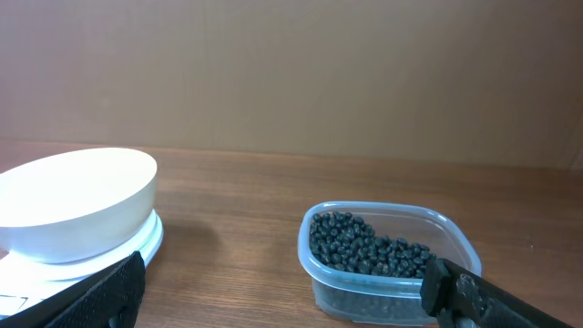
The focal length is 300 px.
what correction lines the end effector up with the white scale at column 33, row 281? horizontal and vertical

The lateral and vertical move bringing the gripper in line with the white scale is 25.0 centimeters left and 15.1 centimeters down.

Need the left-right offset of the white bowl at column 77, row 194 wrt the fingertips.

I need to move sideways to line up with the white bowl at column 77, row 194, and the move is 27.0 centimeters left.

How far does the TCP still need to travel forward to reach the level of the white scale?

The forward distance from the fingertips along the gripper's pointing direction to the white scale is 13.8 centimeters.

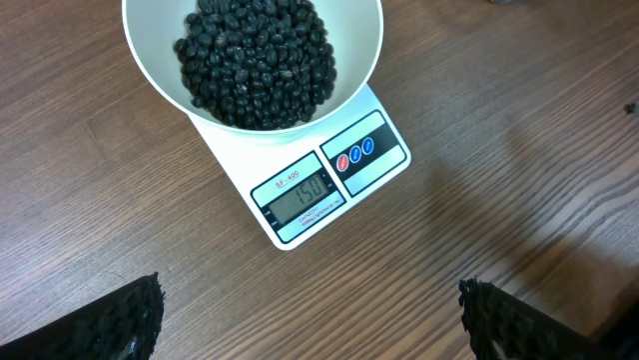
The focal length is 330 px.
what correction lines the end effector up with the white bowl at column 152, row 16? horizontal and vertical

The lateral and vertical move bringing the gripper in line with the white bowl is 11.7 centimeters left and 7.6 centimeters up.

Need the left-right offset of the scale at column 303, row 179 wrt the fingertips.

I need to move sideways to line up with the scale, and the move is 1.5 centimeters left.

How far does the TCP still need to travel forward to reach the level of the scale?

The forward distance from the fingertips along the gripper's pointing direction to the scale is 18.4 centimeters.

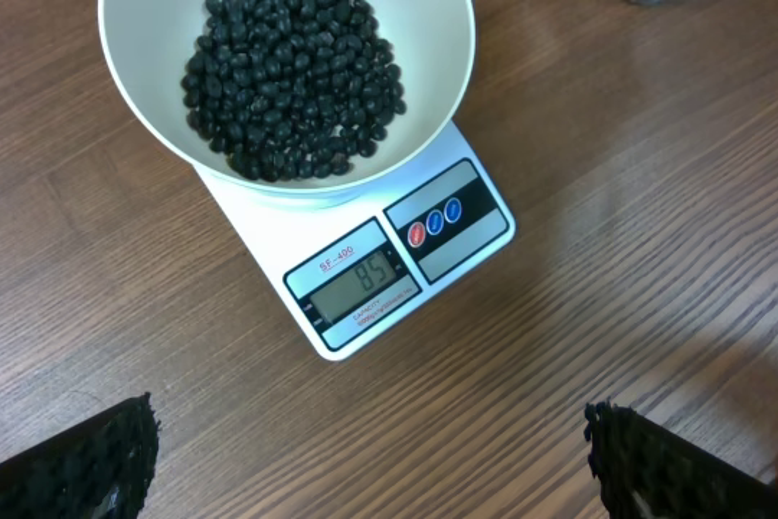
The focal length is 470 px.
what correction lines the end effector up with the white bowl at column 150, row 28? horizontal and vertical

The lateral and vertical move bringing the gripper in line with the white bowl is 11.6 centimeters left and 7.4 centimeters up.

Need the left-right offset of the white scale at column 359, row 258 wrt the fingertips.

I need to move sideways to line up with the white scale, and the move is 1.5 centimeters left.

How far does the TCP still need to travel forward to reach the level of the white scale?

The forward distance from the fingertips along the gripper's pointing direction to the white scale is 18.4 centimeters.

